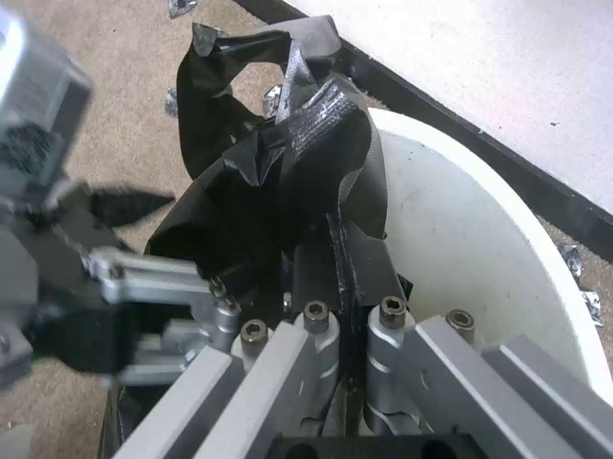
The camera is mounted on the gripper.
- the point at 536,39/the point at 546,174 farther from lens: the point at 546,174
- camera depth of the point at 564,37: 0.333 m
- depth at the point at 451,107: 0.482 m
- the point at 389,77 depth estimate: 0.522 m
